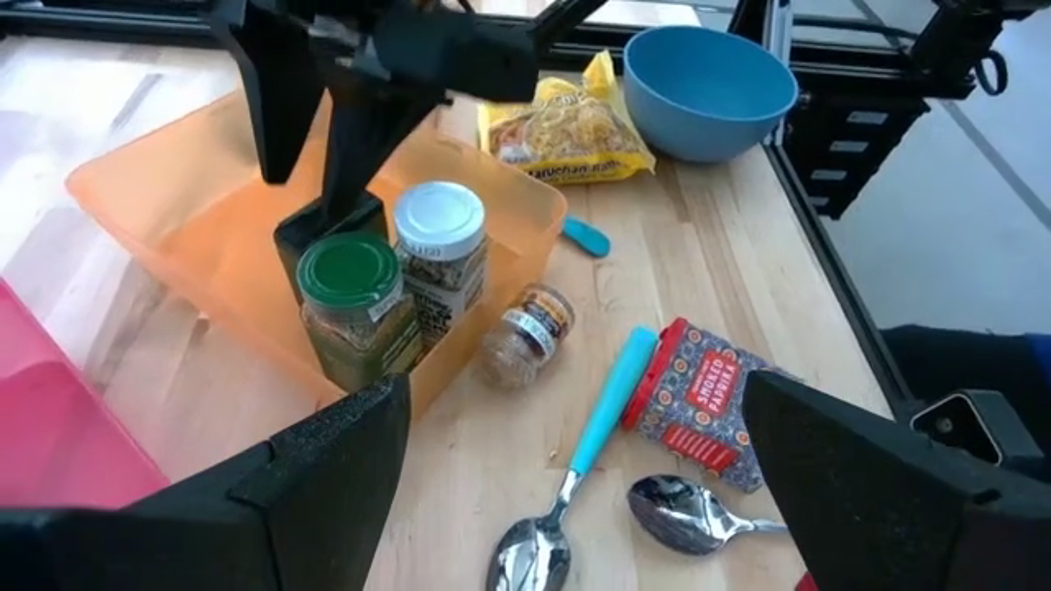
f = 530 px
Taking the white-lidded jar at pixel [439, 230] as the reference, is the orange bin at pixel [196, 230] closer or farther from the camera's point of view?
farther
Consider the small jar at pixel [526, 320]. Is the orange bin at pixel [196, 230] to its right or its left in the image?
left
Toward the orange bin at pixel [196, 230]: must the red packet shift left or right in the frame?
left
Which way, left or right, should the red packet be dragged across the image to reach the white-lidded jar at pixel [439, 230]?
left
